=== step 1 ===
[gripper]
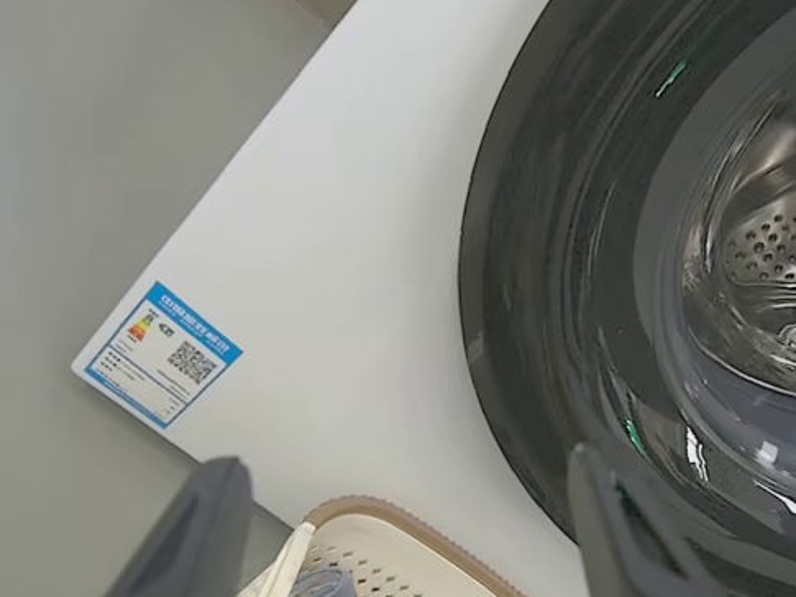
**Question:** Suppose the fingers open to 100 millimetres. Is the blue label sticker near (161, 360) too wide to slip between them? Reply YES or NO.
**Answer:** NO.

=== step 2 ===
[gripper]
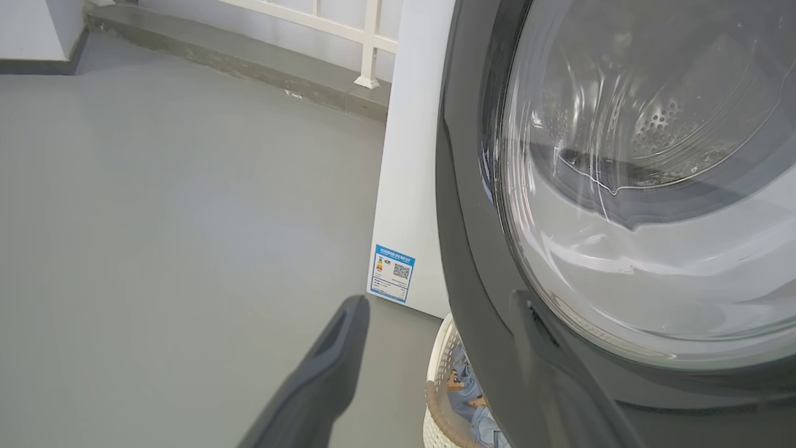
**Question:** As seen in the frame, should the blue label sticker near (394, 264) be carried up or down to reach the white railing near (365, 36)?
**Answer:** up

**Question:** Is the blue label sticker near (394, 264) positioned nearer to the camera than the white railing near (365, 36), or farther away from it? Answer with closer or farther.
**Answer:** closer

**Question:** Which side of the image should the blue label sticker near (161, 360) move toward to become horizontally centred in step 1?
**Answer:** right

